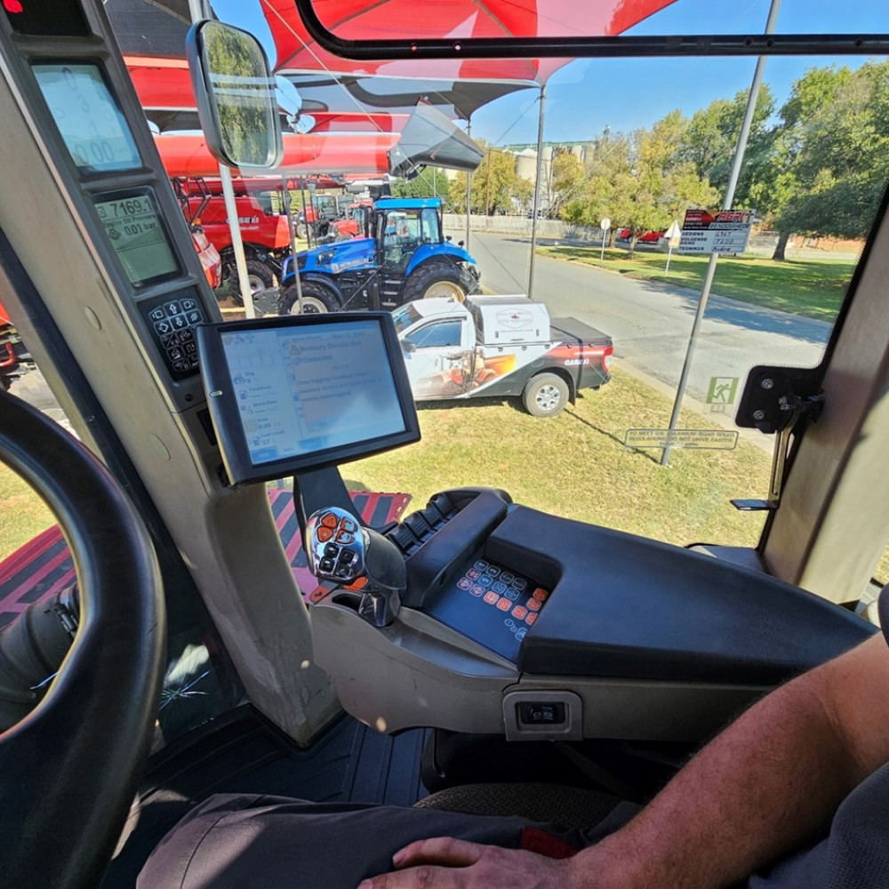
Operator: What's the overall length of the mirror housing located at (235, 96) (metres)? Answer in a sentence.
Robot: The longest measurement of the mirror housing located at (235, 96) is around 0.40 m.
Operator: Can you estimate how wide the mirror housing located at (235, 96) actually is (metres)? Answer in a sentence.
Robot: The mirror housing located at (235, 96) is approximately 0.21 m in width.
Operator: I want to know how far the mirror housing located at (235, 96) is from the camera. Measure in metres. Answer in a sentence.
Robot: Looking through the camera, the mirror housing located at (235, 96) is about 1.60 m away.
